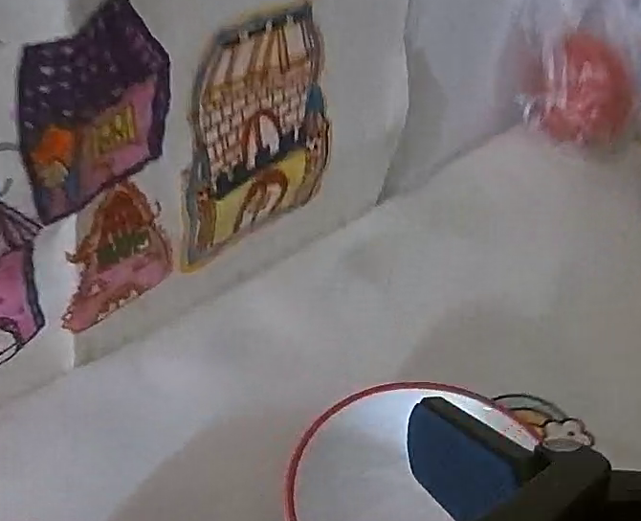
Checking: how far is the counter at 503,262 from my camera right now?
The depth is 35.2 centimetres.

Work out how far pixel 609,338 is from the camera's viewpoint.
That's 31.9 centimetres.

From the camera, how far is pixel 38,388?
24.7 centimetres or so.

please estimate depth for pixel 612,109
Pixel 612,109 sits about 43.0 centimetres away.

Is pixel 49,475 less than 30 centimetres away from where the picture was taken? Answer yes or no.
Yes.

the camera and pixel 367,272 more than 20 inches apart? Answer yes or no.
No.

